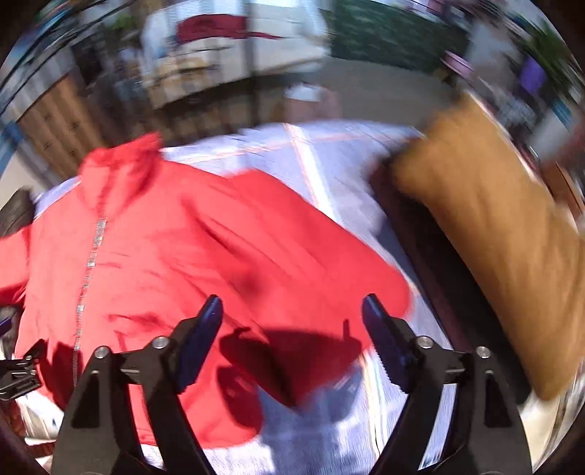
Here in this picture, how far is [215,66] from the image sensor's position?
2.931 feet

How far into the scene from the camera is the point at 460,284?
0.238 meters

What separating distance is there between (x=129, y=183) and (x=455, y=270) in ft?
1.639

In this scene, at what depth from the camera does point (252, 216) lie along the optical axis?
0.264m

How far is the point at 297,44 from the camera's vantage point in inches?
38.52

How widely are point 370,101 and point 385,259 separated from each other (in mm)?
1497

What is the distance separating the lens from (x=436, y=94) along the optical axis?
152.7 centimetres

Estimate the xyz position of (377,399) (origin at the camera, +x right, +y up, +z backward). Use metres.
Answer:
(0.109, -0.205, -0.219)

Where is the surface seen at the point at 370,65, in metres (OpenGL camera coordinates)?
(0.786, 1.722, -1.639)

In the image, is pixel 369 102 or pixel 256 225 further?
pixel 369 102

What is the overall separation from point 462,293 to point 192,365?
0.317 meters

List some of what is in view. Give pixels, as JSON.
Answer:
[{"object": "tan cushion", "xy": [493, 234]}, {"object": "jacket", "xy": [182, 262]}]

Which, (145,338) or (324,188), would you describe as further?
(324,188)

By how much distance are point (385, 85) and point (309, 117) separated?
1155 millimetres

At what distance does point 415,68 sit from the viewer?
65.77 inches

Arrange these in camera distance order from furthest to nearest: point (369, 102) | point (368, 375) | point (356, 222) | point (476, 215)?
point (369, 102) → point (356, 222) → point (368, 375) → point (476, 215)

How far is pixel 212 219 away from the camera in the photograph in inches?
9.86

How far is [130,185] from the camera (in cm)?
28.5
